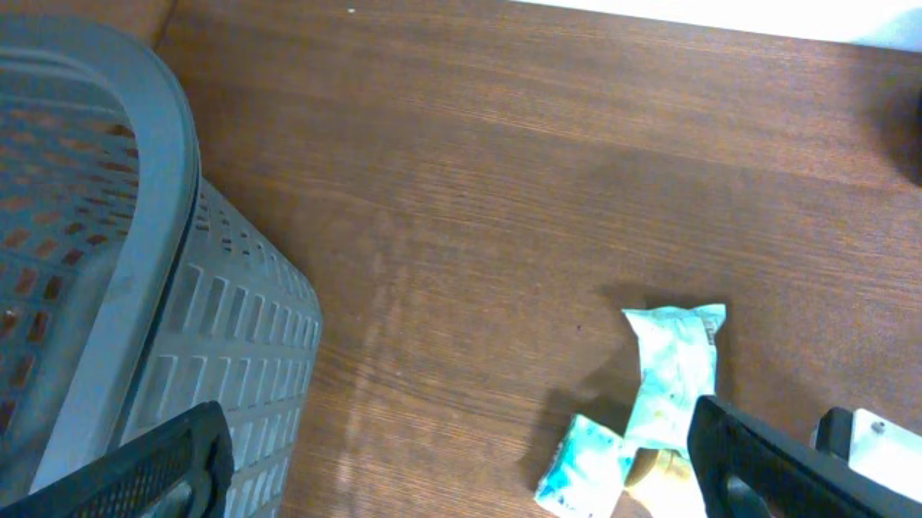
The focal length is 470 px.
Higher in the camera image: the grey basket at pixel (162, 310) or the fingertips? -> The grey basket at pixel (162, 310)
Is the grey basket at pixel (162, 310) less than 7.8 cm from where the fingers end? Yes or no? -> No
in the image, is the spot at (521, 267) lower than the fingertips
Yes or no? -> No
